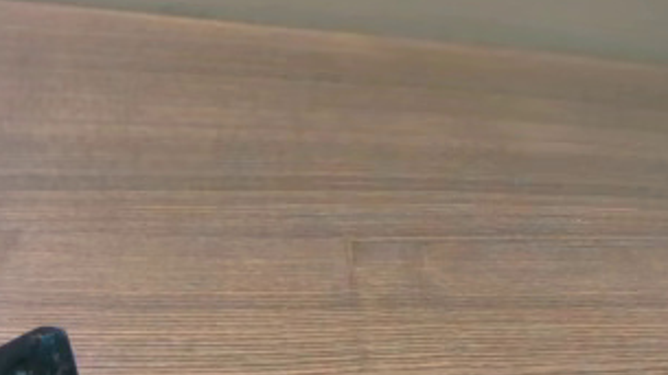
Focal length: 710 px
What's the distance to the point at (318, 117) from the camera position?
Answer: The depth is 19.6 in.
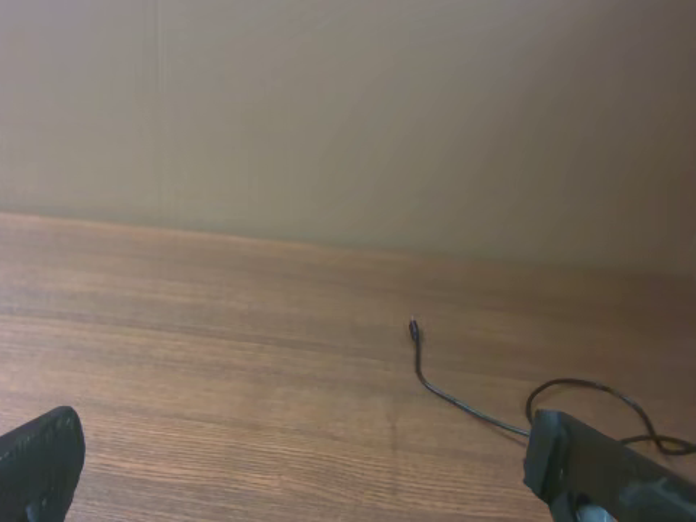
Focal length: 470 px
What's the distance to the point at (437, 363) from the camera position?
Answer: The depth is 16.9 in.
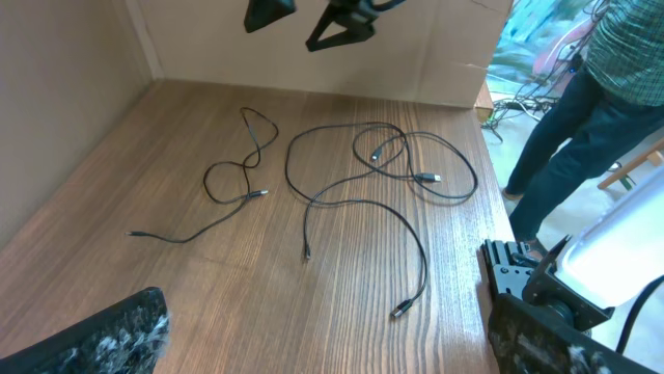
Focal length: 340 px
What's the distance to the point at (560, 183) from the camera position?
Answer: The depth is 48.2 in.
